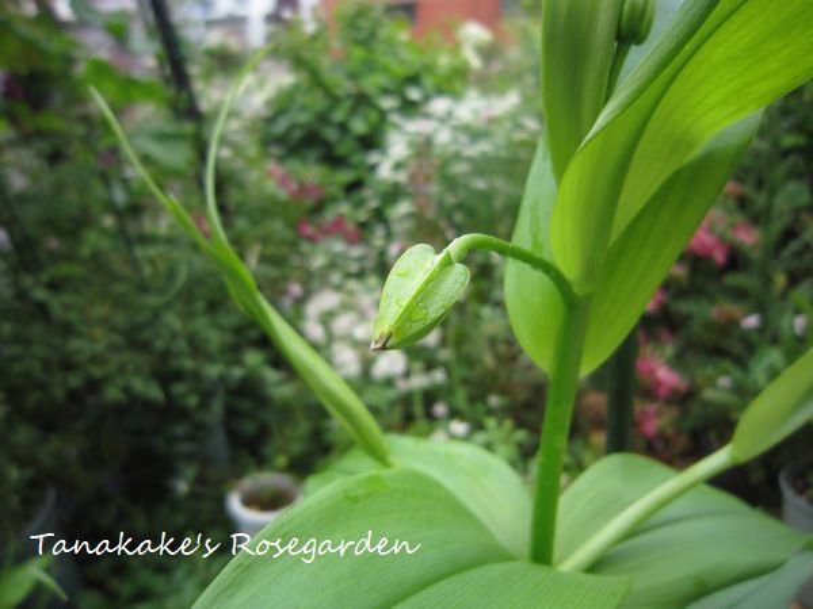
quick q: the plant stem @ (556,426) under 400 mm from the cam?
yes
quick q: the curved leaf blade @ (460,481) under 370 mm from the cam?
yes
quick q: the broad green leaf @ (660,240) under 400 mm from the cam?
yes
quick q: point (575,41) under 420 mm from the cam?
yes
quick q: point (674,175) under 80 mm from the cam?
no
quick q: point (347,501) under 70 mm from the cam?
no
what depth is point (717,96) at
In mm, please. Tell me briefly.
Maybe 173 mm.
